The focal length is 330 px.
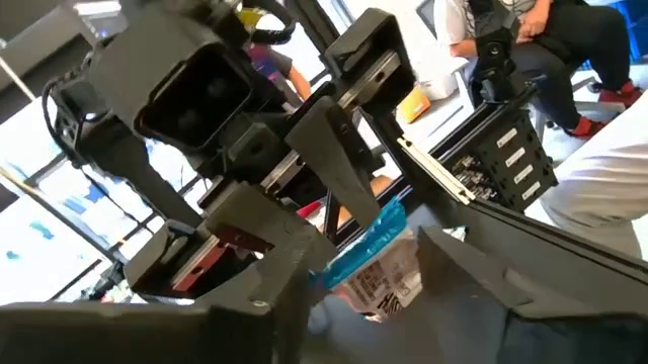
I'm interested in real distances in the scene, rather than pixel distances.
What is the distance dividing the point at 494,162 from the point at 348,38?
532mm

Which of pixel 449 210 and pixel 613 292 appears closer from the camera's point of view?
pixel 613 292

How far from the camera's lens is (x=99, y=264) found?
3.025 metres

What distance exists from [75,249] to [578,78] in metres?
3.927

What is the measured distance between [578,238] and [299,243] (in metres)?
0.374

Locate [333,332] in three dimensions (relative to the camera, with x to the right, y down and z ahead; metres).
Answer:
(0.009, 0.206, 0.458)

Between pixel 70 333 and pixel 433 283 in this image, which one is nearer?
pixel 70 333

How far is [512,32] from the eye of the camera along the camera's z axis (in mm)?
551

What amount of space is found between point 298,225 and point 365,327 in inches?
12.70

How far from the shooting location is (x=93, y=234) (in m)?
2.989

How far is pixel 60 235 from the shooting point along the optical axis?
9.455ft

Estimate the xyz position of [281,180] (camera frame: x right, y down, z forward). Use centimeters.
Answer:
(-2.2, -0.2, 16.1)

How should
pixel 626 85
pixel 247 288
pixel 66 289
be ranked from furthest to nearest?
pixel 66 289 > pixel 626 85 > pixel 247 288

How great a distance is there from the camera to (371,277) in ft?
0.401

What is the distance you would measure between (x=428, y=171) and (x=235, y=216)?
431mm

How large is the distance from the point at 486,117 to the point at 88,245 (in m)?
3.500

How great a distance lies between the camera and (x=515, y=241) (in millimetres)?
388

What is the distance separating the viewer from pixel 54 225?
285.6 cm

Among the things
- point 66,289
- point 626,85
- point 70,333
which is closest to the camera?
point 70,333

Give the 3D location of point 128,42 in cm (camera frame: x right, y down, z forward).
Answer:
(-8.0, -5.7, 13.0)

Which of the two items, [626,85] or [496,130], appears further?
[626,85]

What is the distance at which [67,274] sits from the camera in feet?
9.540

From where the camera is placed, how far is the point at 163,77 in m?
0.125
